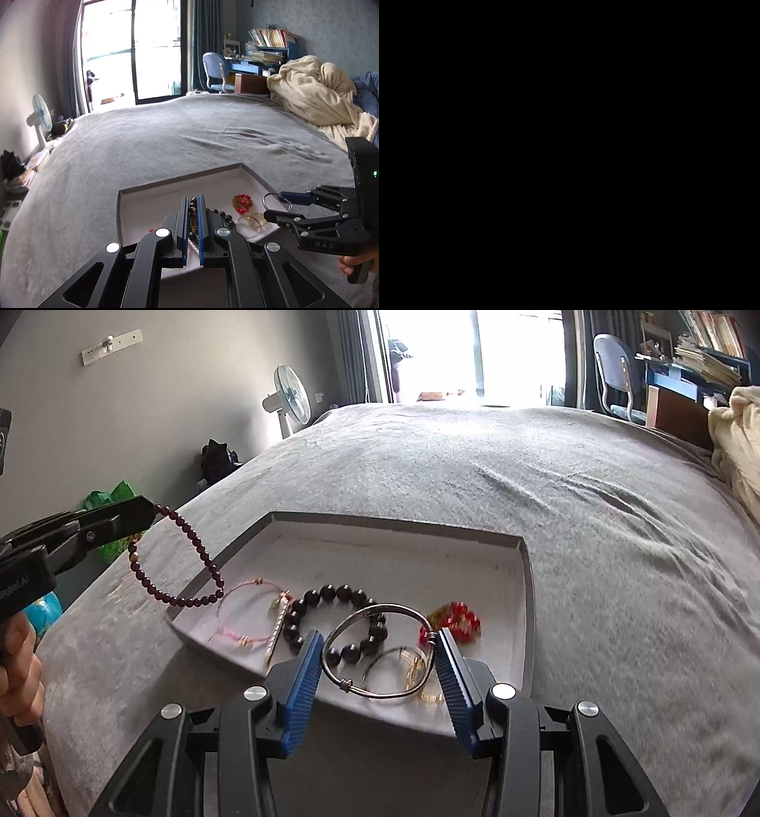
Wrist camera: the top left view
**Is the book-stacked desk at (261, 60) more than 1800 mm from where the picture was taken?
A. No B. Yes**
A

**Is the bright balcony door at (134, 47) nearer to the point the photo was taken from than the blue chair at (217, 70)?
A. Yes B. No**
B

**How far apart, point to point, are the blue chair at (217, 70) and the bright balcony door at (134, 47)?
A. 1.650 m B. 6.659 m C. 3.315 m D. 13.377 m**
A

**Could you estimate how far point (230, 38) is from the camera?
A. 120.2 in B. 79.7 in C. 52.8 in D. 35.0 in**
B

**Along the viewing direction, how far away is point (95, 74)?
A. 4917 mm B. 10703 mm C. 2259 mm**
C

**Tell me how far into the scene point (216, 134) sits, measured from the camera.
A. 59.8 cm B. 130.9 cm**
A

